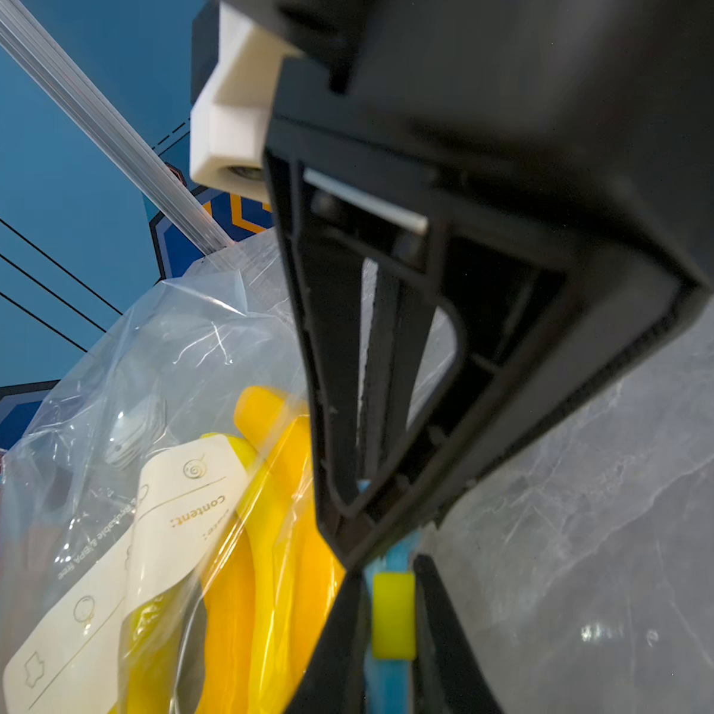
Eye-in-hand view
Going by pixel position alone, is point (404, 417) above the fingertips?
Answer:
yes
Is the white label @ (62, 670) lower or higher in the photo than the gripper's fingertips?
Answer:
lower
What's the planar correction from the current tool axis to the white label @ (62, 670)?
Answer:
left: 12.6 cm, then down: 8.3 cm
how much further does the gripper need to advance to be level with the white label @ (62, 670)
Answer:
2.2 cm
